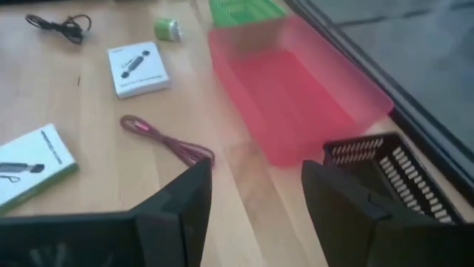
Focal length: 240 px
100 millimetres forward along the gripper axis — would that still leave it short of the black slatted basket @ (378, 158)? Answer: Yes.
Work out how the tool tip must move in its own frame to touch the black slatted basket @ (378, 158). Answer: Right 189 millimetres, then down 97 millimetres, then forward 208 millimetres.
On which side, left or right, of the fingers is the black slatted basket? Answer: Right.
